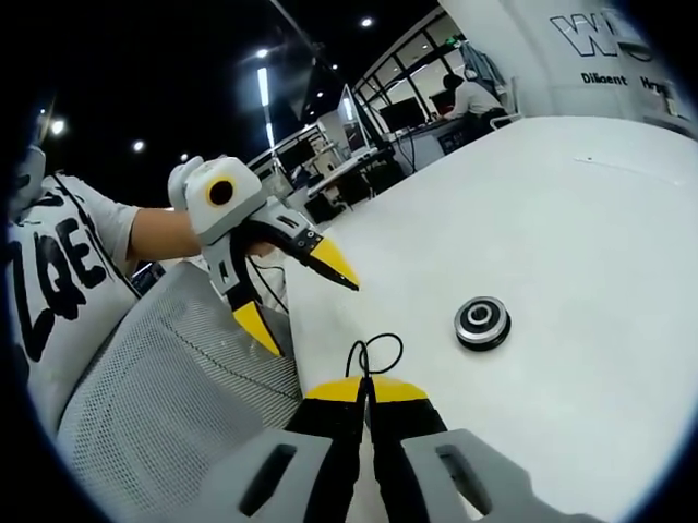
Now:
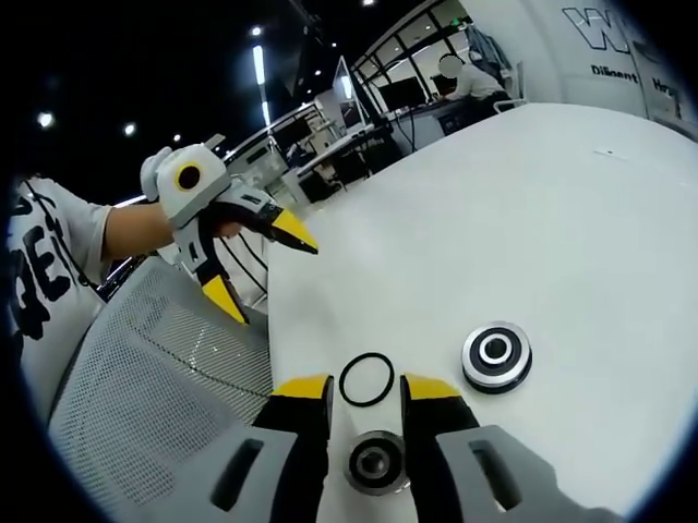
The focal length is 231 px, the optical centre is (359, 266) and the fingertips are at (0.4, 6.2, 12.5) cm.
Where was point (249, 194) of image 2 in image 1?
[285, 215]
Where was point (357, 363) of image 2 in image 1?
[372, 343]
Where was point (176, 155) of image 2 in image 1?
[207, 166]
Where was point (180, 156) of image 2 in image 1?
[213, 168]
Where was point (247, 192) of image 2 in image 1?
[283, 213]
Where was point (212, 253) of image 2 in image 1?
[244, 275]
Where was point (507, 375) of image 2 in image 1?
[489, 332]
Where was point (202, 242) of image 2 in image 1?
[234, 262]
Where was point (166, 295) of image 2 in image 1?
[196, 299]
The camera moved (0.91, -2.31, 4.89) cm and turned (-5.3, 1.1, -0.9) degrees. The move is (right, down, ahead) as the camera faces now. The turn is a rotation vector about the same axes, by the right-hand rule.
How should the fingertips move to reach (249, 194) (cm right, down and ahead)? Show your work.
Match in image 1: (285, 215)
Lens distortion: too large to triangulate
Depth by eye ≈ 20.4 cm
Right of the camera ≈ -11.0 cm
Down from the camera ≈ -7.2 cm
From the fingertips = (right, down, depth) - fingertips = (-11.0, -7.2, 20.4) - (0.4, 6.2, 12.5) = (-11.4, -13.4, 7.9) cm
Between the fingers? no
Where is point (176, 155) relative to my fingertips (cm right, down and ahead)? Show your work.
Match in image 1: (207, 166)
Lens distortion: too large to triangulate
Depth by eye ≈ 14.7 cm
Right of the camera ≈ -17.4 cm
Down from the camera ≈ -10.6 cm
From the fingertips = (right, down, depth) - fingertips = (-17.4, -10.6, 14.7) - (0.4, 6.2, 12.5) = (-17.8, -16.8, 2.2) cm
Between the fingers? no
